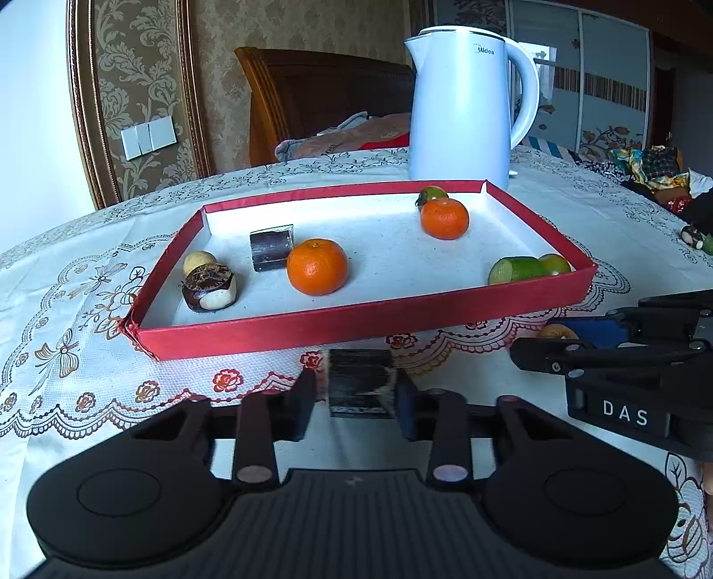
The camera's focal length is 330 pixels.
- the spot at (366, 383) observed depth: 130 mm
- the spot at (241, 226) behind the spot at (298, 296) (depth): 91 mm
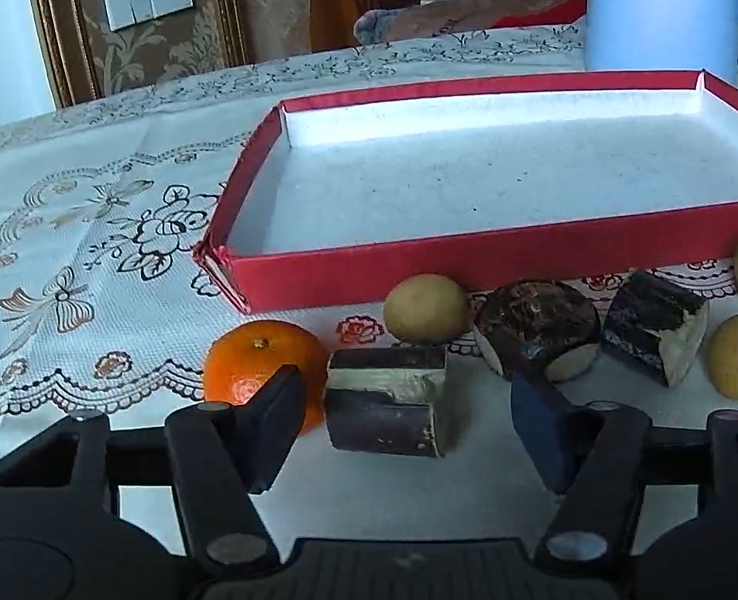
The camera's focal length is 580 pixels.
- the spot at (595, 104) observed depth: 368 mm
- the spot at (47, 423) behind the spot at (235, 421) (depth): 91 mm
